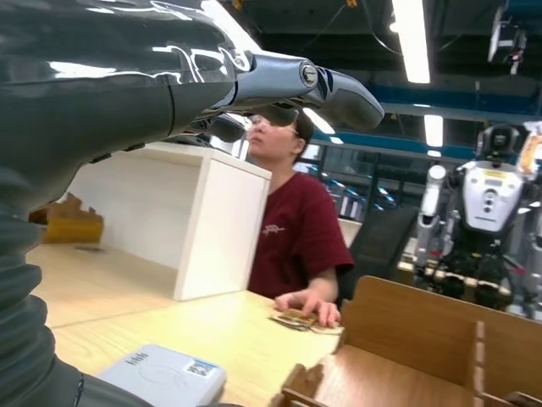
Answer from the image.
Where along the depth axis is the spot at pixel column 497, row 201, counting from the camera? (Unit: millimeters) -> 1863 mm
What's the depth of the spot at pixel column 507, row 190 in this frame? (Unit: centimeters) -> 185.1 cm
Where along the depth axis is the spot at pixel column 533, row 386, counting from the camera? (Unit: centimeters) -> 23.7 cm
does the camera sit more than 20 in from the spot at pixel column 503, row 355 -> no
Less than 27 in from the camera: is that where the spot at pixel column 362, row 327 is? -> yes
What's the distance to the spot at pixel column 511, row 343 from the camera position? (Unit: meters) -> 0.245 m
